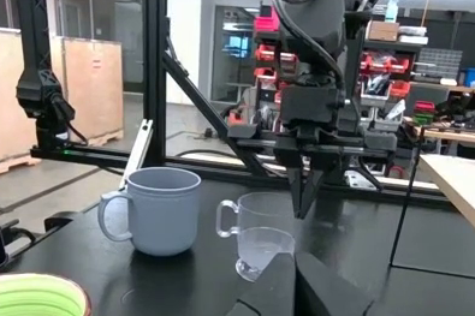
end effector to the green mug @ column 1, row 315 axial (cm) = 9
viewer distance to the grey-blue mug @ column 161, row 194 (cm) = 43
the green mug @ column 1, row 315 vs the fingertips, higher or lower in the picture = lower
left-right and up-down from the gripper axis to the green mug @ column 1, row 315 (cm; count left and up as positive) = 15, -8
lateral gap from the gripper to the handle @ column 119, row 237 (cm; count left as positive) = 17
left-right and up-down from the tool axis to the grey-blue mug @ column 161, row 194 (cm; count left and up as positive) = 11, -9
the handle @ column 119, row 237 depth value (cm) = 46
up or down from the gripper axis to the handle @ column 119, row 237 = down
